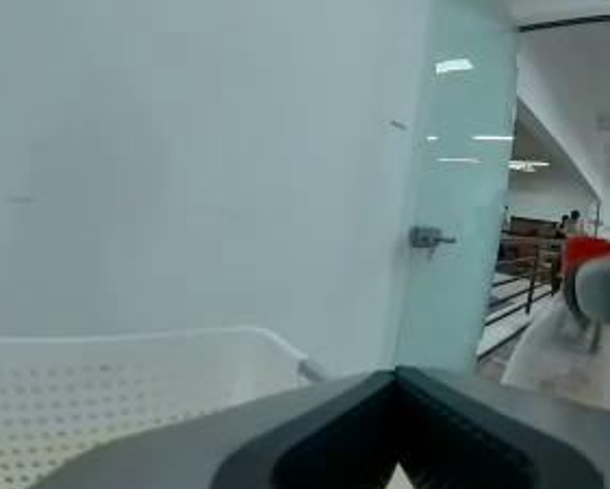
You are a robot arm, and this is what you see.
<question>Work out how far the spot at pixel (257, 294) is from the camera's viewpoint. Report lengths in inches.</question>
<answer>37.3 inches.</answer>
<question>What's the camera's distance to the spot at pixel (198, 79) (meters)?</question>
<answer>0.728 meters.</answer>
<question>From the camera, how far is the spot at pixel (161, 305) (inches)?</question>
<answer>31.5 inches.</answer>
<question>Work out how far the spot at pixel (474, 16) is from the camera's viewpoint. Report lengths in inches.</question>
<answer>46.5 inches.</answer>
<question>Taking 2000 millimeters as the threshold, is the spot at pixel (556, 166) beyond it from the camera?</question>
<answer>Yep.</answer>
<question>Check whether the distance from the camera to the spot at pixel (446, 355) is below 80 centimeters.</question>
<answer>Nope.</answer>
